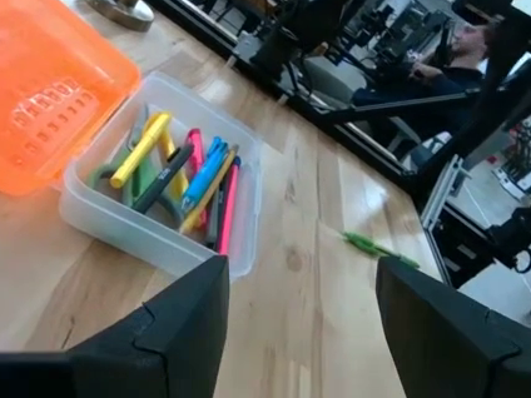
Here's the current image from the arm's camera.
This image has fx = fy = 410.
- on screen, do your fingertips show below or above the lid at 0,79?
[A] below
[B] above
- [A]
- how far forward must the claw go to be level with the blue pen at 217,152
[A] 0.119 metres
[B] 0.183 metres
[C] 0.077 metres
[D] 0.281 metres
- [D]
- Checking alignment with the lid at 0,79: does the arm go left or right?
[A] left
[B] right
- [A]
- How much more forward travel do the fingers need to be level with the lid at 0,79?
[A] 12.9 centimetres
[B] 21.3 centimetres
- [B]
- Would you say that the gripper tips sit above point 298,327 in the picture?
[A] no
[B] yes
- [B]
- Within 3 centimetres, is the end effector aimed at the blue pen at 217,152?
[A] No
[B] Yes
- [A]
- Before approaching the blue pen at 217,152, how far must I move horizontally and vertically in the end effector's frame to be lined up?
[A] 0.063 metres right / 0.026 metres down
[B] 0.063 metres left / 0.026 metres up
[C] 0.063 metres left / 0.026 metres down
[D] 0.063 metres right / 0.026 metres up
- [C]
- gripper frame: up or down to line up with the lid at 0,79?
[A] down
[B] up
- [B]
